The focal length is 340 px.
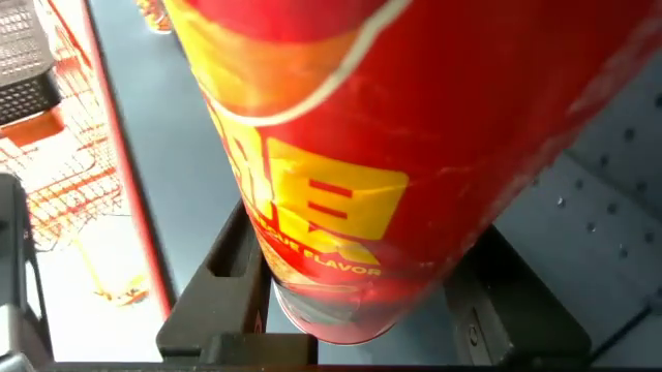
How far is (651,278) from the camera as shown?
23.5 cm

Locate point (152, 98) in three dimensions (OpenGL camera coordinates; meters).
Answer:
(-0.210, 0.104, -0.403)

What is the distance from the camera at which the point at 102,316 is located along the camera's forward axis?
1.099 metres

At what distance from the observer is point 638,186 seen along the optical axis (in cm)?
21.7

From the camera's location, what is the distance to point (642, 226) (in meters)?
0.225

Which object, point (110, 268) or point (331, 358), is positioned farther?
point (110, 268)

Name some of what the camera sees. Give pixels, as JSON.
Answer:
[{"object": "wire cart", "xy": [62, 196]}, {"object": "can", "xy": [415, 134]}]

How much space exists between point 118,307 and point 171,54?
0.993 m

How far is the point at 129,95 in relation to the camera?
405 millimetres

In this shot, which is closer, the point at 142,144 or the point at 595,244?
the point at 595,244

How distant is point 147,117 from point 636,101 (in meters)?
0.430

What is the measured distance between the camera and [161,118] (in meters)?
0.379

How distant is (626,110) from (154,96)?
17.48 inches

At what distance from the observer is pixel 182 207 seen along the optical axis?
0.302 metres

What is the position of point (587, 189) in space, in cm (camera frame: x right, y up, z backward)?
(19.2, -0.3, -24.6)

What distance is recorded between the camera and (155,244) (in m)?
0.280

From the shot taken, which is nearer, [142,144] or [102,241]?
[142,144]

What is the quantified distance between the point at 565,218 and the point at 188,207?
0.318 m
